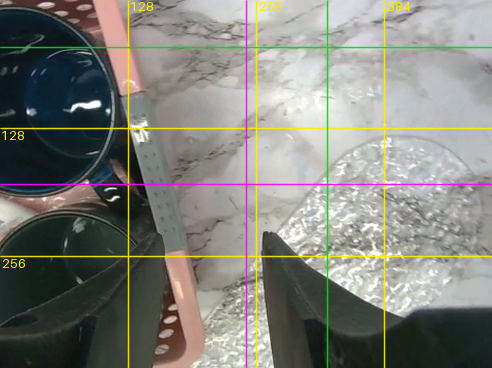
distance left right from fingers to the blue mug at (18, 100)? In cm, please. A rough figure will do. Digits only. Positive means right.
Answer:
-12
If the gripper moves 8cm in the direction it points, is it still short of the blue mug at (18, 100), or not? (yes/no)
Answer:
Yes.
